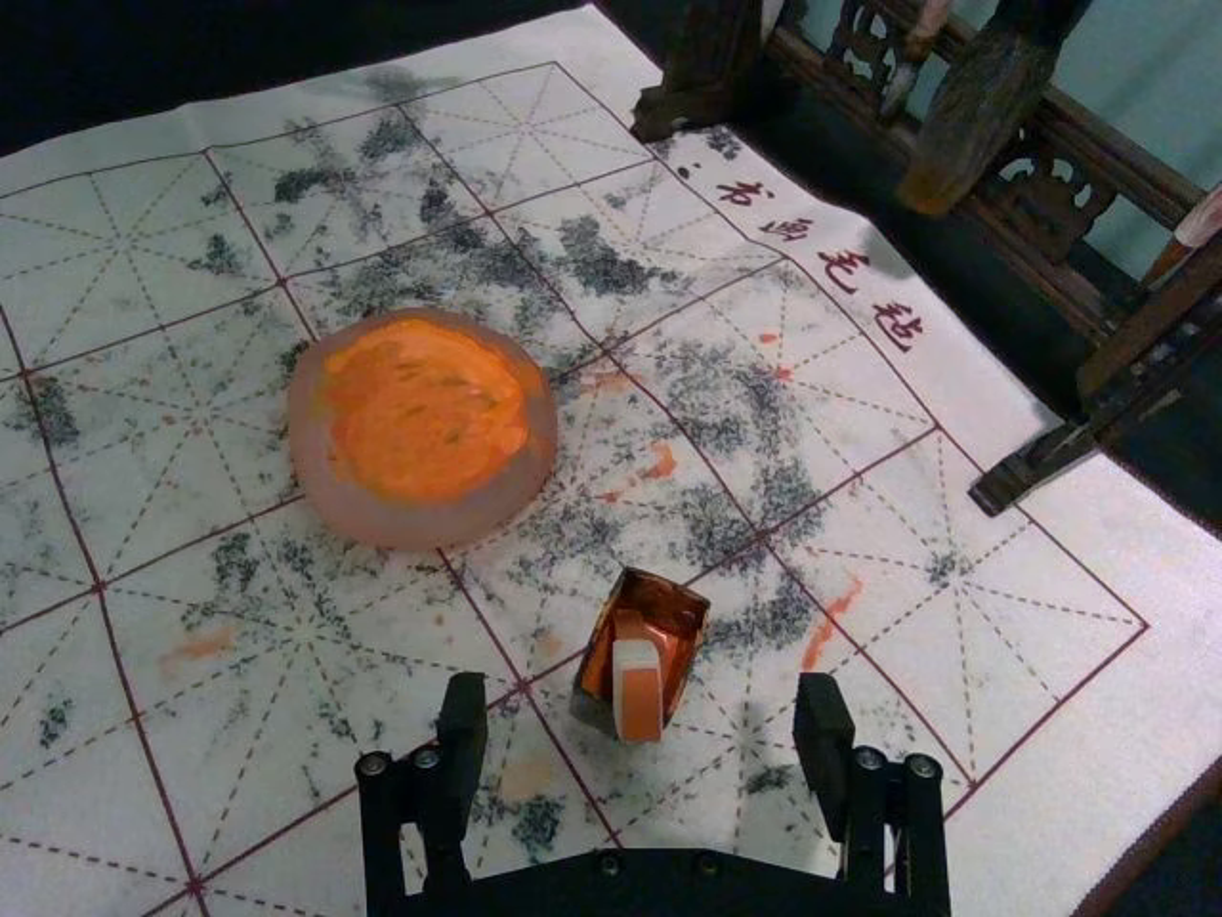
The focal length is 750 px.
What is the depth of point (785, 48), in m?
0.347
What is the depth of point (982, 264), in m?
0.354
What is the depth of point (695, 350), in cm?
30.7
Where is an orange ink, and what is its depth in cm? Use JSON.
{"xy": [426, 402], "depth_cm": 27.1}
